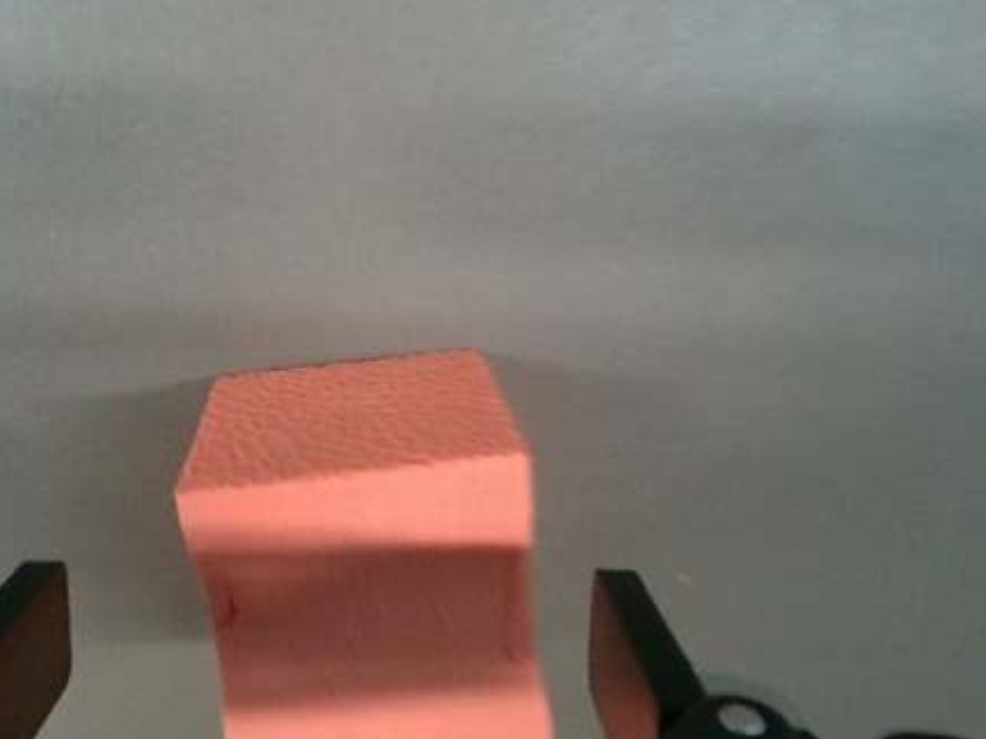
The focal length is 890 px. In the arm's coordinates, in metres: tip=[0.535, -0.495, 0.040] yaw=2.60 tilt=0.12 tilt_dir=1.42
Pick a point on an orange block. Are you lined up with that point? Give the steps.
Orange block: at (362, 605)
Going straight down, the gripper lands at: (331, 619)
Offset right in the image ≈ 0.006 m
Offset up in the image ≈ 0.012 m
Image right, in the arm's axes = (cos(yaw), sin(yaw)) = (cos(2.60), sin(2.60)) = (-0.857, 0.516)
Image up, in the arm's axes = (-sin(yaw), cos(yaw)) = (-0.516, -0.857)
Move = offset right * image right + offset up * image up = 0.006 * (-0.857, 0.516) + 0.012 * (-0.516, -0.857) = (-0.011, -0.007) m
New position = tip + move = (0.535, -0.495) + (-0.011, -0.007) = (0.524, -0.502) m
Length of the move = sqrt((-0.011)^2 + (-0.007)^2) = 0.013 m
Lined up (within 0.02 m)? 0.013 < 0.02, so yes
